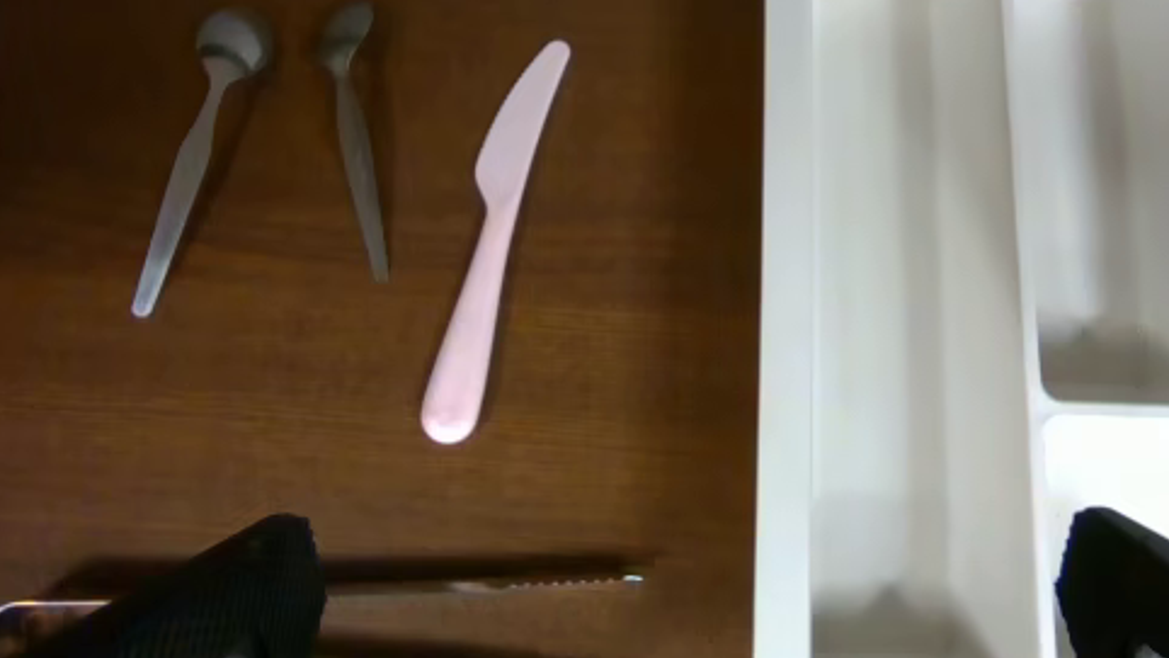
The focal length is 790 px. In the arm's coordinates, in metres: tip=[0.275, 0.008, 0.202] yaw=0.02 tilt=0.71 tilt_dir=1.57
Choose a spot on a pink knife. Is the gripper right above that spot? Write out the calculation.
Pink knife: at (493, 236)
Spot straight below the gripper: (680, 507)
Gap right in the picture ≈ -0.077 m
Gap up in the picture ≈ 0.105 m
Picture right, in the arm's axes = (cos(yaw), sin(yaw)) = (cos(0.02), sin(0.02)) = (1.000, 0.020)
Picture up, in the arm's axes = (-sin(yaw), cos(yaw)) = (-0.020, 1.000)
Move = gap right × picture right + gap up × picture up = -0.077 × (1.000, 0.020) + 0.105 × (-0.020, 1.000) = (-0.079, 0.103) m
Target = tip + move = (0.275, 0.008) + (-0.079, 0.103) = (0.196, 0.111) m
Distance to move = √((-0.079)² + 0.103²) = 0.130 m
Lined up (within 0.02 m)? 0.130 ≥ 0.02, so no
